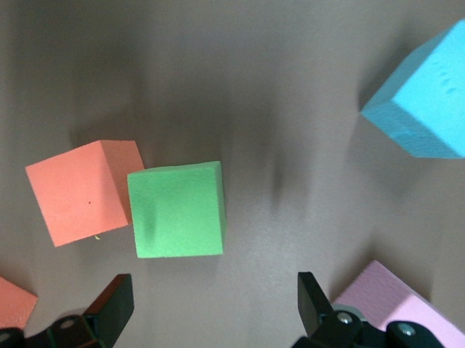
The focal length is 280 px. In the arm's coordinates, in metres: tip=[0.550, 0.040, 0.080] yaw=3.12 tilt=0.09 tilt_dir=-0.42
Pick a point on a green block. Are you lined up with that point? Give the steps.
Green block: pixel (176, 201)
Going straight down, the gripper lands at: (229, 235)
Offset right in the image ≈ -0.029 m
Offset up in the image ≈ 0.040 m
Image right, in the arm's axes = (cos(yaw), sin(yaw)) = (cos(3.12), sin(3.12)) = (-1.000, 0.022)
Image up, in the arm's axes = (-sin(yaw), cos(yaw)) = (-0.022, -1.000)
Move = offset right × image right + offset up × image up = -0.029 × (-1.000, 0.022) + 0.040 × (-0.022, -1.000) = (0.028, -0.041) m
Target = tip + move = (0.550, 0.040) + (0.028, -0.041) = (0.578, -0.001) m
Length of the move = √(0.028² + (-0.041)²) = 0.050 m
Lined up (within 0.02 m)? 0.050 ≥ 0.02, so no
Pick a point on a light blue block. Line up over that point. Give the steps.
Light blue block: pixel (417, 108)
Going straight down, the gripper lands at: (229, 235)
Offset right in the image ≈ 0.123 m
Offset up in the image ≈ 0.099 m
Image right, in the arm's axes = (cos(yaw), sin(yaw)) = (cos(3.12), sin(3.12)) = (-1.000, 0.022)
Image up, in the arm's axes = (-sin(yaw), cos(yaw)) = (-0.022, -1.000)
Move = offset right × image right + offset up × image up = 0.123 × (-1.000, 0.022) + 0.099 × (-0.022, -1.000) = (-0.125, -0.096) m
Target = tip + move = (0.550, 0.040) + (-0.125, -0.096) = (0.425, -0.056) m
Length of the move = √((-0.125)² + (-0.096)²) = 0.158 m
Lined up already (within 0.02 m)? 0.158 ≥ 0.02, so no
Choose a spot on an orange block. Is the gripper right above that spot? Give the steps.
Orange block: pixel (80, 185)
Going straight down, the gripper lands at: (229, 235)
Offset right in the image ≈ -0.096 m
Offset up in the image ≈ 0.051 m
Image right, in the arm's axes = (cos(yaw), sin(yaw)) = (cos(3.12), sin(3.12)) = (-1.000, 0.022)
Image up, in the arm's axes = (-sin(yaw), cos(yaw)) = (-0.022, -1.000)
Move = offset right × image right + offset up × image up = -0.096 × (-1.000, 0.022) + 0.051 × (-0.022, -1.000) = (0.095, -0.053) m
Target = tip + move = (0.550, 0.040) + (0.095, -0.053) = (0.645, -0.013) m
Length of the move = √(0.095² + (-0.053)²) = 0.109 m
Lined up (within 0.02 m)? 0.109 ≥ 0.02, so no
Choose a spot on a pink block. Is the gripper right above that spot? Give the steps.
Pink block: pixel (381, 296)
Going straight down, the gripper lands at: (229, 235)
Offset right in the image ≈ 0.115 m
Offset up in the image ≈ -0.033 m
Image right, in the arm's axes = (cos(yaw), sin(yaw)) = (cos(3.12), sin(3.12)) = (-1.000, 0.022)
Image up, in the arm's axes = (-sin(yaw), cos(yaw)) = (-0.022, -1.000)
Move = offset right × image right + offset up × image up = 0.115 × (-1.000, 0.022) + (-0.033) × (-0.022, -1.000) = (-0.114, 0.036) m
Target = tip + move = (0.550, 0.040) + (-0.114, 0.036) = (0.436, 0.076) m
Length of the move = √((-0.114)² + 0.036²) = 0.120 m
Lined up (within 0.02 m)? 0.120 ≥ 0.02, so no
